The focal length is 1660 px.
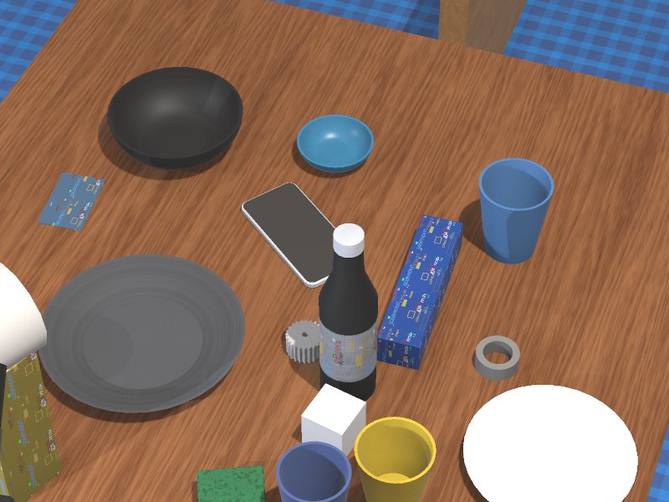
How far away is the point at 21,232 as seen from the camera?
1930mm

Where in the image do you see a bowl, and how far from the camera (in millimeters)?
(176,117), 2055 millimeters

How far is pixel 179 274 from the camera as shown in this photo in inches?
73.26

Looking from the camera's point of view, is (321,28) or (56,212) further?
(321,28)

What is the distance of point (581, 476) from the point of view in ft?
5.542

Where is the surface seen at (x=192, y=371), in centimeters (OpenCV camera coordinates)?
(-15.2, 12.8, 178.1)

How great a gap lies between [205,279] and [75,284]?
5.64 inches

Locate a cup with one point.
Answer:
[394,459]

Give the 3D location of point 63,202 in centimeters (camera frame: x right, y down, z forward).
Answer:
(-32.0, -5.7, 196.1)

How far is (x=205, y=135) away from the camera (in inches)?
80.10

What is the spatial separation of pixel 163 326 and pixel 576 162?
0.546 meters

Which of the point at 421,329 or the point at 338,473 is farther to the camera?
the point at 421,329

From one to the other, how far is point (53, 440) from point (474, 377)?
17.75 inches

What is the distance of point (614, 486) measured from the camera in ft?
5.474

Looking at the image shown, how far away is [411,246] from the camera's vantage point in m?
1.860

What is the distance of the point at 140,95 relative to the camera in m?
2.045

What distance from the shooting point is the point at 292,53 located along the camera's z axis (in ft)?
7.037

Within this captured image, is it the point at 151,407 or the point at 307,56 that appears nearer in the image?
the point at 151,407

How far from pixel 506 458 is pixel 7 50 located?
189.5cm
